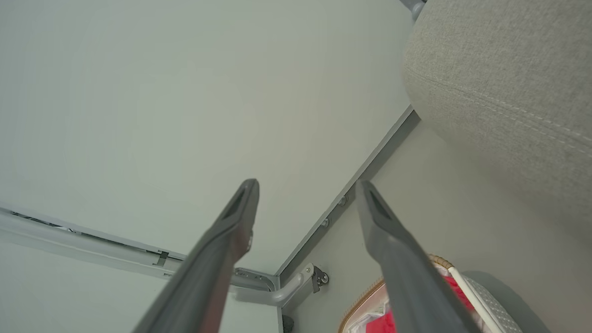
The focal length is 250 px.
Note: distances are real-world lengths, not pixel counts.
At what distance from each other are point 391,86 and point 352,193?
1.261 ft

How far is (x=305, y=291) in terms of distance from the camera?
866mm

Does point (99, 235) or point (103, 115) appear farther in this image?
point (99, 235)

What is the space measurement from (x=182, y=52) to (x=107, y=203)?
0.487 metres

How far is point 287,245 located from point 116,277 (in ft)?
1.687

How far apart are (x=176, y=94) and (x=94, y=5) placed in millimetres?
220

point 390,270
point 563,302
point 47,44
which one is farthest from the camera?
point 47,44

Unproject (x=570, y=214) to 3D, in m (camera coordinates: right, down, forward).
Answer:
(0.212, 0.037, 0.176)

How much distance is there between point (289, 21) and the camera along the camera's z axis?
53.8cm

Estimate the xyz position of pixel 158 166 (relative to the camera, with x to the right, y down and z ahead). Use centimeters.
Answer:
(-37.4, 0.0, 66.6)

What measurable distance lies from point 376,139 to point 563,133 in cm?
56.7

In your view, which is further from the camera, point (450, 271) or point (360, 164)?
point (360, 164)

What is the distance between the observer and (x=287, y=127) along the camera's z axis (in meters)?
0.661

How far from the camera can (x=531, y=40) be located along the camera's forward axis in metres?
0.171

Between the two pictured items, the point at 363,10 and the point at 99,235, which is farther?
the point at 99,235

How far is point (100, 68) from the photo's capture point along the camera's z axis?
523mm

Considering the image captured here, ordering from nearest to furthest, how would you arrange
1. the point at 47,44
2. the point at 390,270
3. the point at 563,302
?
the point at 390,270 < the point at 563,302 < the point at 47,44

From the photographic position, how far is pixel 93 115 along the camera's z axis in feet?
1.867

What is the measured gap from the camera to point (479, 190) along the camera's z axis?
49.6cm

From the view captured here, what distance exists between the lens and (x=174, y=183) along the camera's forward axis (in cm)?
70.1

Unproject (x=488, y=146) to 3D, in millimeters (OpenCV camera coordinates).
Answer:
(185, -19, 228)

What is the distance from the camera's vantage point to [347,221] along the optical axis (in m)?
0.834

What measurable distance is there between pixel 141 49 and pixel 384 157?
0.717 m
